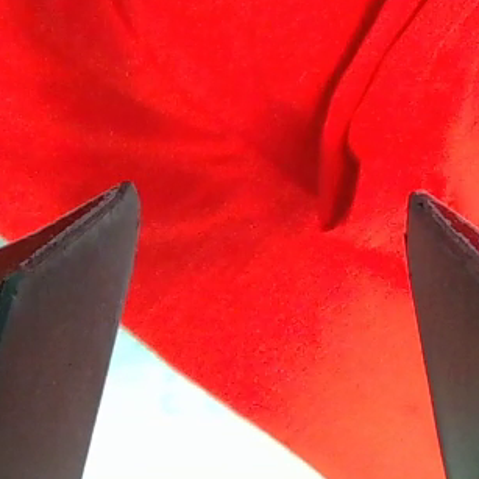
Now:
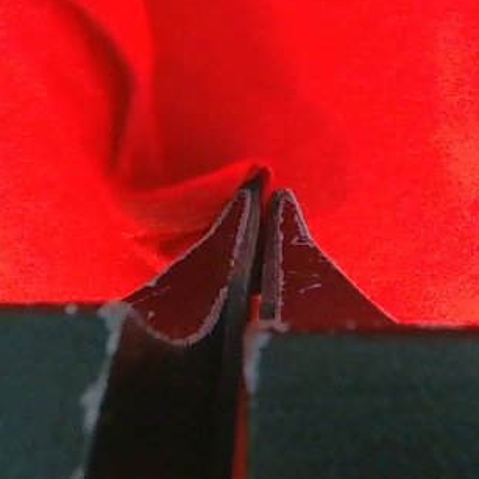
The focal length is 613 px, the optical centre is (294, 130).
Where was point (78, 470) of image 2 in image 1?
on the gripper
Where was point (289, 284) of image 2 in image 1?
on the gripper
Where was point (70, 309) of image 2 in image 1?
on the gripper
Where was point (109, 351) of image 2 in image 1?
on the gripper
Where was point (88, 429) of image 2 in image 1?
on the gripper
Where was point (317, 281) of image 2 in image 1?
on the gripper
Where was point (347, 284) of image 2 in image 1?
on the gripper
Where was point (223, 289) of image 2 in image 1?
on the gripper
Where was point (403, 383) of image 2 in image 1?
on the gripper
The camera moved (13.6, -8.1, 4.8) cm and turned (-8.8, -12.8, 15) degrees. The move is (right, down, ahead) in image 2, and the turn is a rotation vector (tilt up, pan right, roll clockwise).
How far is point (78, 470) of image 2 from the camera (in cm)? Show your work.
In image 1: it moves with the camera, so can't triangulate
Estimated depth: about 3.2 cm
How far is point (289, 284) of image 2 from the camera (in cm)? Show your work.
In image 1: it moves with the camera, so can't triangulate
Estimated depth: about 8.7 cm
